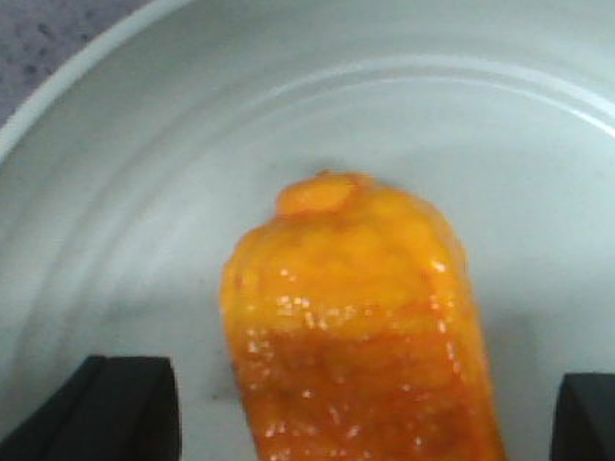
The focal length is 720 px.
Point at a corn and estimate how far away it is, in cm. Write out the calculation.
Location: (351, 326)
Endpoints: (256, 442), (491, 390)
Span in pixels = sqrt((491 - 256)^2 + (442 - 390)^2) = 241 px
Physical span: about 4.0 cm
Depth = focal length * physical span / span in pixels = 720 * 4.0 / 241 = 12.0 cm
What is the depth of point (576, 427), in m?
0.10
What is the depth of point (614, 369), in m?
0.15
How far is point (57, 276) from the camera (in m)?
0.14
